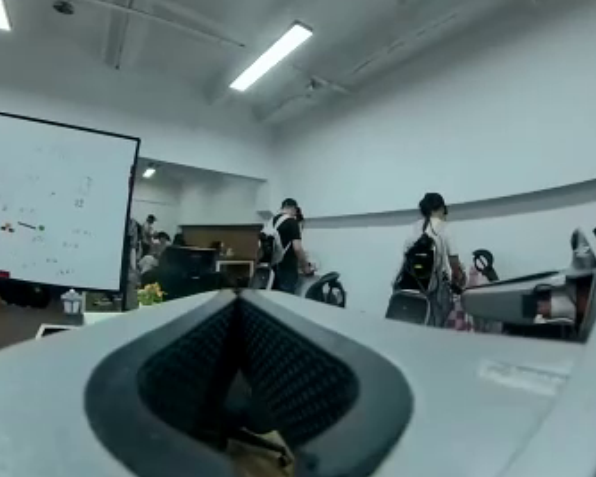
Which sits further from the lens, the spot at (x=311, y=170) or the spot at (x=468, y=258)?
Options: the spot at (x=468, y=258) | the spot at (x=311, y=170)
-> the spot at (x=311, y=170)
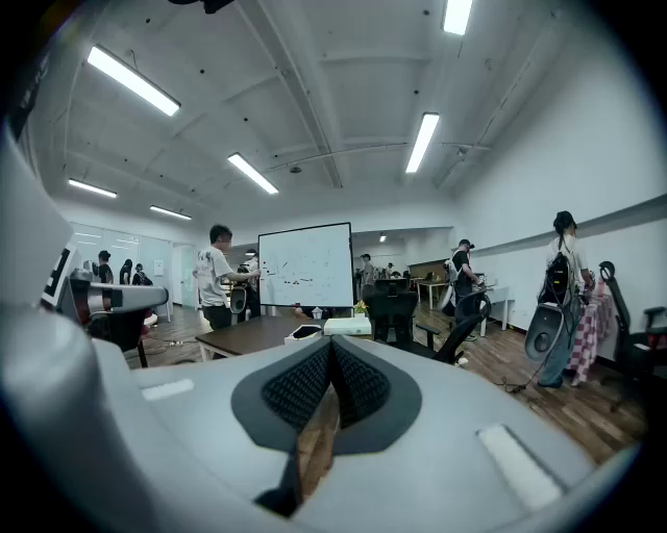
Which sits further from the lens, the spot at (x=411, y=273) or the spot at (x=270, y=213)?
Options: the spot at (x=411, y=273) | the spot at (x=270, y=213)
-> the spot at (x=411, y=273)
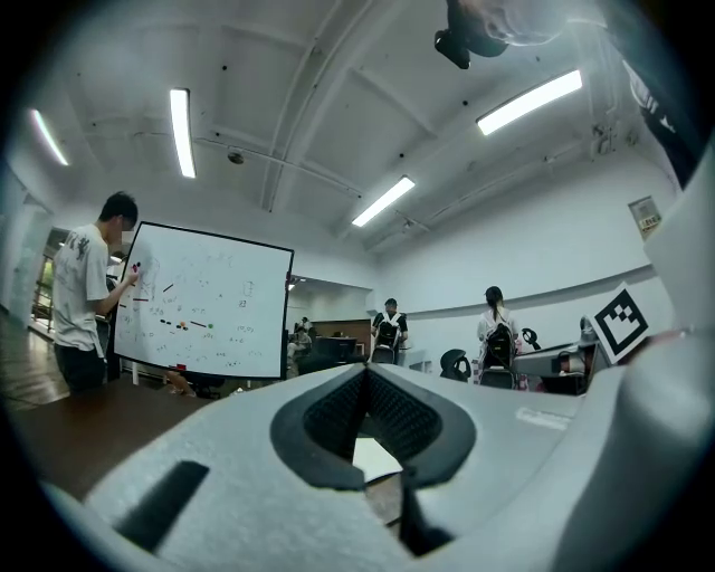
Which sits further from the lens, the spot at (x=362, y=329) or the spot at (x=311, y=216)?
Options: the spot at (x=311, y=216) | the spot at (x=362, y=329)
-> the spot at (x=362, y=329)
